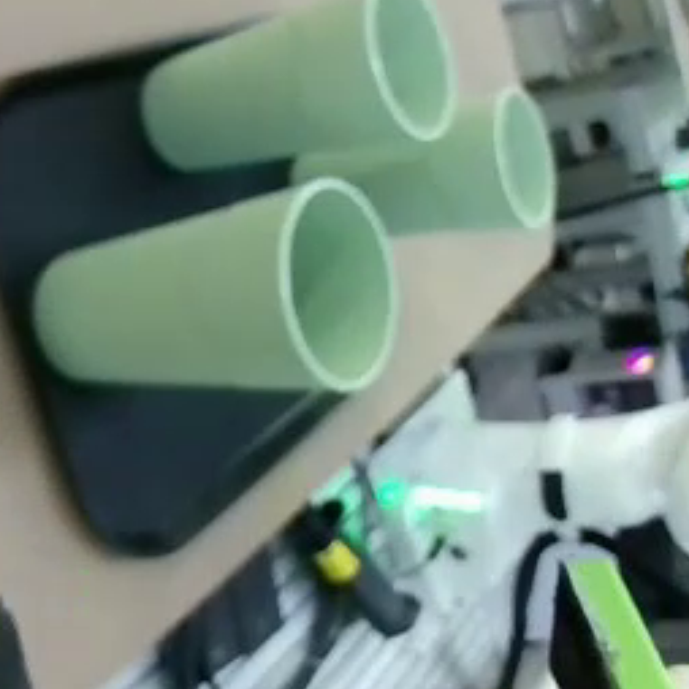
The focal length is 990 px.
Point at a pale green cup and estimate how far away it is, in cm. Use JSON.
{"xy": [348, 71], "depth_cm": 46.4}
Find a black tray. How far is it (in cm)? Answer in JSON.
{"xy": [66, 174], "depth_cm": 50.7}
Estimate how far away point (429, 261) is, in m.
0.81
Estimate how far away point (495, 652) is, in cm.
114.7
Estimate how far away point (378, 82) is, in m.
0.46
